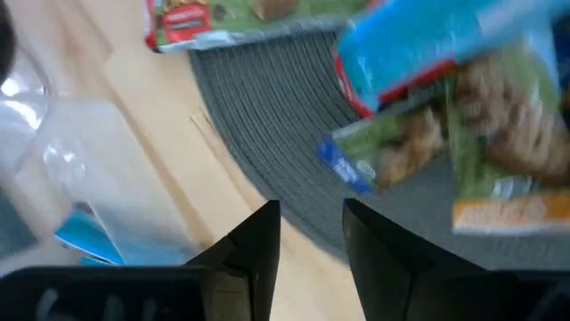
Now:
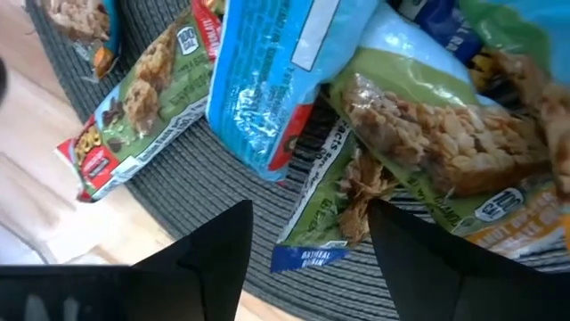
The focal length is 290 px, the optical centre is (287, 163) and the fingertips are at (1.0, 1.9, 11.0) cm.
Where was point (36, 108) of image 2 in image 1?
out of view
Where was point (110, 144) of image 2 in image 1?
[218, 8]
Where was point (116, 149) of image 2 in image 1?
[218, 16]
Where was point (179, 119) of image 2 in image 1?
[298, 25]
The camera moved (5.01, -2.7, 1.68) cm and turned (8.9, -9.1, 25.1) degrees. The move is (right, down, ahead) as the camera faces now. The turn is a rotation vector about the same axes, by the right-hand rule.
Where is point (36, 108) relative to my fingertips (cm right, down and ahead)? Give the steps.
In image 1: out of view, so can't triangulate
Estimated depth ≈ 18.5 cm
Right of the camera ≈ -16.2 cm
Down from the camera ≈ -3.5 cm
From the fingertips = (right, down, depth) − fingertips = (-16.2, -3.5, 18.5) − (1.0, 1.9, 11.0) = (-17.2, -5.4, 7.5) cm
Between the fingers? no
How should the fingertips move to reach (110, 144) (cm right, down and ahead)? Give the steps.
In image 1: (218, 8)
Lens distortion: small
Corrected for the turn = (218, 8) rotated by (-8.9, 9.1, -25.1) degrees = (222, 95)
Disparity in x = 222 − 110 = 112 px
Pixels from centre = 222 − 287 = -65 px
Depth = (focal length × move right − pixels from centre × move ahead) / disparity = (290 × 5.01 − (-65) × 1.68) / 112 = (1452.9 − (-109.2)) / 112 = 1562.1 / 112 = 13.9 cm
Right of the camera = (x − centre x) × depth / focal length = (110 − 287) × 13.9 / 290 = -8.5 cm
Down from the camera = (y − centre y) × depth / focal length = (144 − 163) × 13.9 / 290 = -0.9 cm
From the fingertips = (right, down, depth) − fingertips = (-8.5, -0.9, 13.9) − (1.0, 1.9, 11.0) = (-9.5, -2.8, 2.9) cm
Between the fingers? no
